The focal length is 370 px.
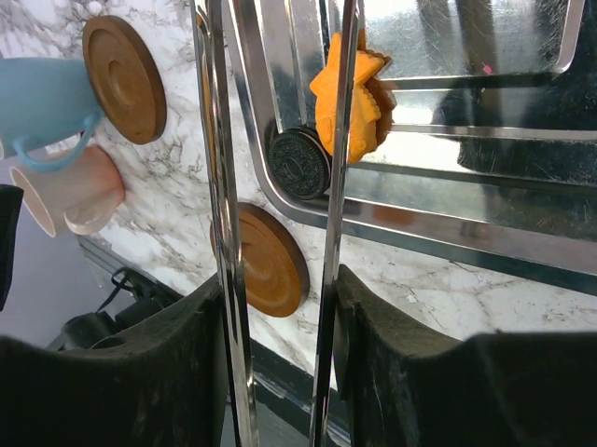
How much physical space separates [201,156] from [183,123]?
32mm

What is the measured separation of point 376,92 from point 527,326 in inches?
5.80

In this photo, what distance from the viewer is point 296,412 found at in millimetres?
427

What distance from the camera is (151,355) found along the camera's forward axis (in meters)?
0.060

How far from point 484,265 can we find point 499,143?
0.206 feet

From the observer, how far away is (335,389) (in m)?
0.348

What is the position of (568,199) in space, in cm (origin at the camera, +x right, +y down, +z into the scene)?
(11.5, -1.1, 15.5)

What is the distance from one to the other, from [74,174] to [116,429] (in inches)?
16.70

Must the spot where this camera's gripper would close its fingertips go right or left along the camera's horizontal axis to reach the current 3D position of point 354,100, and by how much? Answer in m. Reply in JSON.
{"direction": "right", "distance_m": 0.034}

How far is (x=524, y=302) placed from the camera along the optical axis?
189mm

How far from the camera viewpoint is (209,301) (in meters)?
0.100

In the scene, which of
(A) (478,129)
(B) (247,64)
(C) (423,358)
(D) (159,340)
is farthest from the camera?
(B) (247,64)

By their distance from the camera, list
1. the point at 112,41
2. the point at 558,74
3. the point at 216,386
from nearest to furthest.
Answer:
1. the point at 216,386
2. the point at 558,74
3. the point at 112,41

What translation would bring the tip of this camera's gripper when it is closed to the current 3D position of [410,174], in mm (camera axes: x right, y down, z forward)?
(66, -45, 47)

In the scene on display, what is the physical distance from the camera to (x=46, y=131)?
1.098ft

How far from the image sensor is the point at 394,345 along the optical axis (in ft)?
0.221

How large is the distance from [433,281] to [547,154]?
96 mm

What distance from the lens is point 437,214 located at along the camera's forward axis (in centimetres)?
19.8

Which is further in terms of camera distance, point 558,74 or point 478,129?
point 478,129

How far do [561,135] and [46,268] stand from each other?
791mm

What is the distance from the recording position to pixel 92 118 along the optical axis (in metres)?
0.368

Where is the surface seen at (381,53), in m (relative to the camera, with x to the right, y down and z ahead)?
(0.039, -0.083, 0.177)

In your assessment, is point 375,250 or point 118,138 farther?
point 118,138

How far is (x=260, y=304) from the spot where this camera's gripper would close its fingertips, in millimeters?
203

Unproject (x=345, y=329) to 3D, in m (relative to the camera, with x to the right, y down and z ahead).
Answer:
(0.011, 0.026, 0.091)

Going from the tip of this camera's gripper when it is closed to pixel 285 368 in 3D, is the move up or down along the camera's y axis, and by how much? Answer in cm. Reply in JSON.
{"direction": "down", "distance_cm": 13.7}

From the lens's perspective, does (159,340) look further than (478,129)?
No
